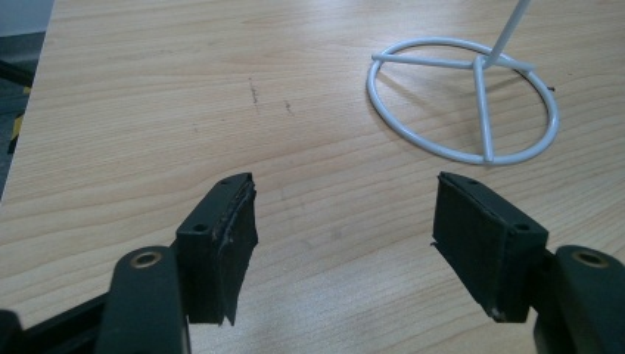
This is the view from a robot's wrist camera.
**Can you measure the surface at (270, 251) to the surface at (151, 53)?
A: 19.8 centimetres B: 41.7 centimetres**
A

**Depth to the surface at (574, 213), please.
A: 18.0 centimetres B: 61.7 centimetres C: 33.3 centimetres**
A

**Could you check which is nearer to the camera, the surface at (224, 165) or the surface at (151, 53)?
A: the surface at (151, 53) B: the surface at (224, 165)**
B

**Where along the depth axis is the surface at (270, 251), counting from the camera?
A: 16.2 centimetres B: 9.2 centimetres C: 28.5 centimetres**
A

